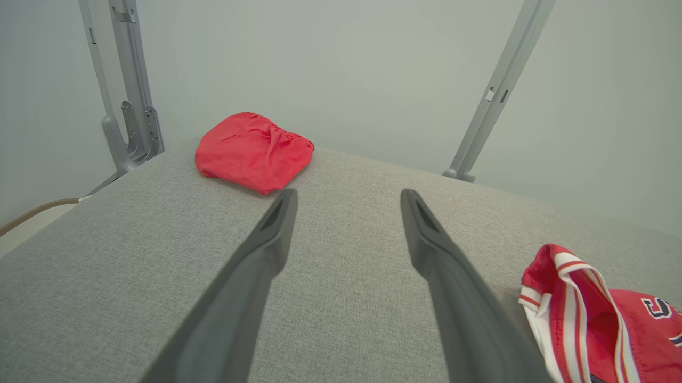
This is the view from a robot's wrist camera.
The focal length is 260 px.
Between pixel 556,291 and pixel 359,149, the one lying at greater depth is pixel 359,149.
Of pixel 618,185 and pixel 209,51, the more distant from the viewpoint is pixel 618,185.
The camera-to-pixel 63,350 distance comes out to 6.5 inches.
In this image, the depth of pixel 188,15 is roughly 23.8 inches.
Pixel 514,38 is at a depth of 23.4 inches.
